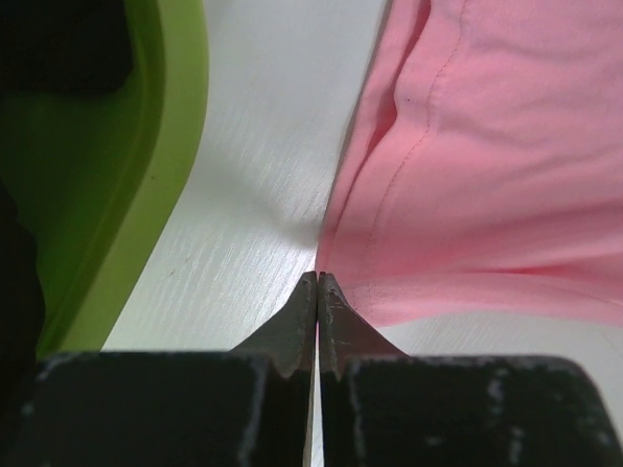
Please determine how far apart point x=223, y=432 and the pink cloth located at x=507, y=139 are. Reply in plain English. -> A string stretched from point x=223, y=432 to the pink cloth located at x=507, y=139 would measure 19.7cm.
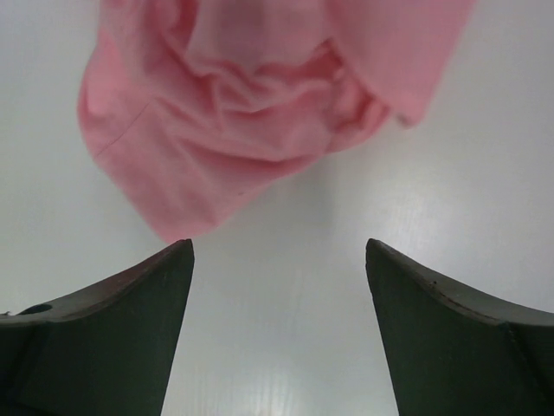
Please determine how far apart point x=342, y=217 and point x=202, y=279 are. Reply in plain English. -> A string stretched from point x=342, y=217 to point x=202, y=279 would measure 12.1cm.
